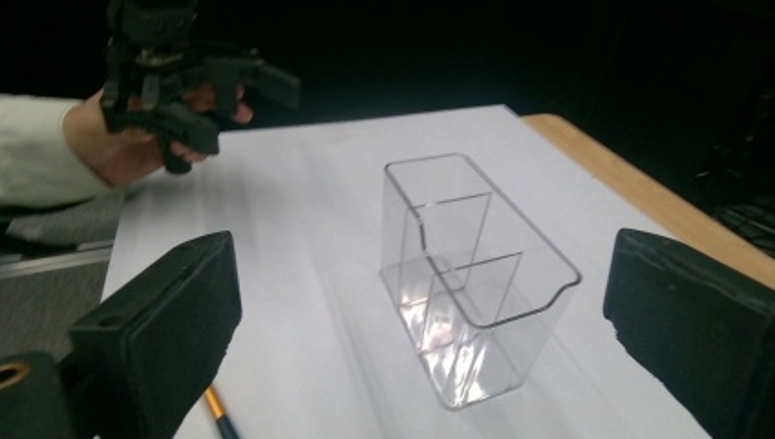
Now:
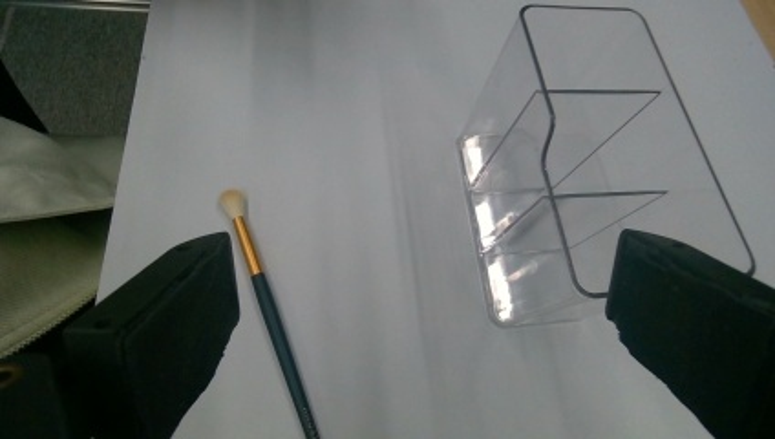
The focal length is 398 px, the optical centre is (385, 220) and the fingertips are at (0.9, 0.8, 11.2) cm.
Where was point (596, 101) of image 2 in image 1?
[451, 208]
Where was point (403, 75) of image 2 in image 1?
[325, 236]
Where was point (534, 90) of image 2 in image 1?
[405, 210]
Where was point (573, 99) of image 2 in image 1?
[434, 209]
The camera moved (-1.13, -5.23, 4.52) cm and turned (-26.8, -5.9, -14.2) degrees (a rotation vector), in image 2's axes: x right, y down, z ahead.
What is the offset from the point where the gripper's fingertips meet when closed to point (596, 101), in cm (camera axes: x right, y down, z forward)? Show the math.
Match in image 1: (451, 208)
Lens distortion: small
Without the rotation = (451, 208) rotated by (26.8, 5.9, 14.2) degrees = (532, 29)
Shift in y = 29 - 101 = -72 px
Pixels from centre = 29 - 220 = -191 px
Depth = (focal length * move down - pixels from centre * move ahead) / shift = (398 * (-5.23) - (-191) * 4.52) / (-72) = (-2081.54 - (-863.32)) / (-72) = -1218.22 / (-72) = 16.9 cm
Right of the camera = (x - centre x) * depth / focal length = (596 - 385) * 16.9 / 398 = 9.0 cm
Down from the camera = (y - centre y) * depth / focal length = (101 - 220) * 16.9 / 398 = -5.1 cm
Offset = (right, down, depth) - fingertips = (9.0, -5.1, 16.9) - (0.9, 0.8, 11.2) = (8.1, -5.9, 5.7) cm
Would closing now pinch that exact spot? no
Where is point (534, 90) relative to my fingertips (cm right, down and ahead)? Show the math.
Match in image 1: (405, 210)
Lens distortion: small
Without the rotation = (405, 210) rotated by (26.8, 5.9, 14.2) degrees = (480, 19)
Shift in y = 19 - 90 = -71 px
Pixels from centre = 19 - 220 = -201 px
Depth = (focal length * move down - pixels from centre * move ahead) / shift = (398 * (-5.23) - (-201) * 4.52) / (-71) = (-2081.54 - (-908.52)) / (-71) = -1173.02 / (-71) = 16.5 cm
Right of the camera = (x - centre x) * depth / focal length = (534 - 385) * 16.5 / 398 = 6.2 cm
Down from the camera = (y - centre y) * depth / focal length = (90 - 220) * 16.5 / 398 = -5.4 cm
Offset = (right, down, depth) - fingertips = (6.2, -5.4, 16.5) - (0.9, 0.8, 11.2) = (5.3, -6.2, 5.3) cm
Would closing now pinch that exact spot? no
